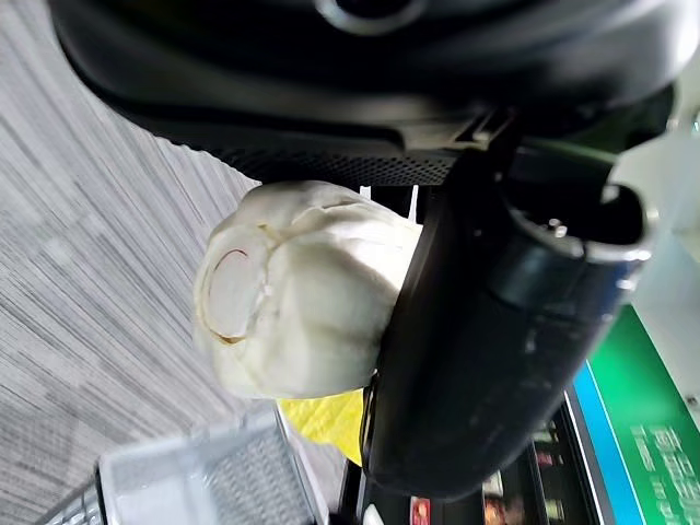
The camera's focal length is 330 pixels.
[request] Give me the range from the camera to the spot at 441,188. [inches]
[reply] ~2.4 in
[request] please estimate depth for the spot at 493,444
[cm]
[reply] ~7.0 cm
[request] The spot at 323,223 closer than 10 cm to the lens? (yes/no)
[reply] yes
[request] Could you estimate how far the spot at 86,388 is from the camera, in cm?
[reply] ~79.4 cm
